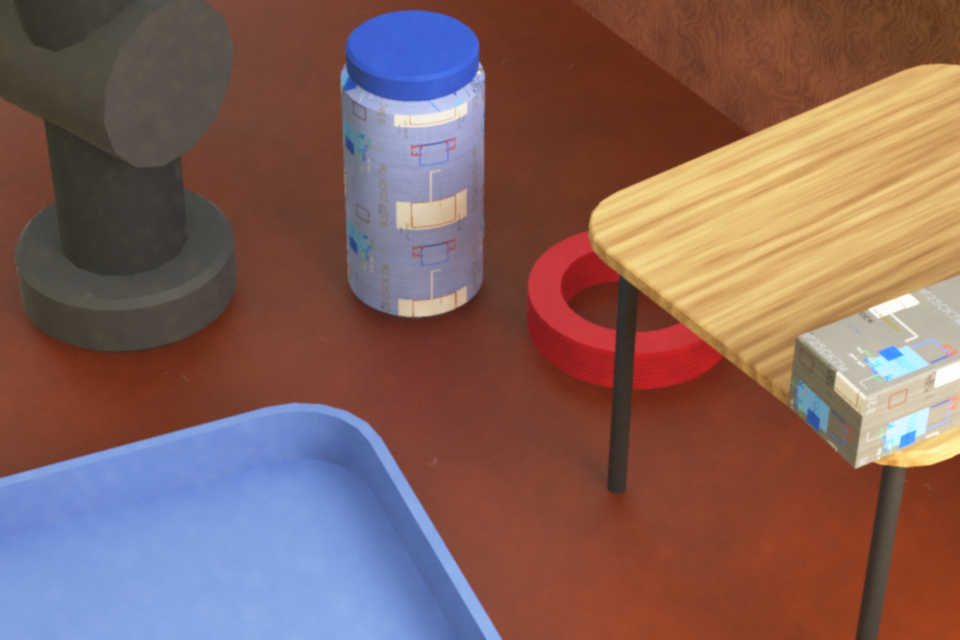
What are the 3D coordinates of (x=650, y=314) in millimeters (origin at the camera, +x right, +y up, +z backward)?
(92, 3, -1193)

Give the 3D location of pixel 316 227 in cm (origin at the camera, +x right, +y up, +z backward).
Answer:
(-9.3, 5.2, -125.4)

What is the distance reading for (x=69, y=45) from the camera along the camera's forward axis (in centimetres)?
106.7

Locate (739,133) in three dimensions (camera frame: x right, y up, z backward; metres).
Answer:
(0.156, 0.112, -1.332)

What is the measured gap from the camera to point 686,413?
112.8 centimetres

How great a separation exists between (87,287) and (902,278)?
0.43 meters

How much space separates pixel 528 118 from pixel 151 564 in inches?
16.92

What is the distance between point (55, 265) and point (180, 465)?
16.0cm

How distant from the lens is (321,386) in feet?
3.75

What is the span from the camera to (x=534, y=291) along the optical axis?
116.9 cm

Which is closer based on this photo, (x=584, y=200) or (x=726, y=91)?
(x=584, y=200)

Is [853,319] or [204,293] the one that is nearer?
[853,319]

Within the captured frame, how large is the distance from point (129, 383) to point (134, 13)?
199mm

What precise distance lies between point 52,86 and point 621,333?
0.30 m

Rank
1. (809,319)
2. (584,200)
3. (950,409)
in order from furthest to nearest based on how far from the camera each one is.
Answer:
(584,200), (809,319), (950,409)

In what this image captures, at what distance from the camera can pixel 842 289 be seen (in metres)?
0.94

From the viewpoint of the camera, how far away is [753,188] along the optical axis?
1.00 m

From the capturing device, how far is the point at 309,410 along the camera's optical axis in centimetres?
107.6

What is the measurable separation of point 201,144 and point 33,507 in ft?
1.11

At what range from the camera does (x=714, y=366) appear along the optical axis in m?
1.16

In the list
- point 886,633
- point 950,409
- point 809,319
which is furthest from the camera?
point 886,633

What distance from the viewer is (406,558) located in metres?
1.04

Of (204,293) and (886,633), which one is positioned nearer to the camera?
(886,633)
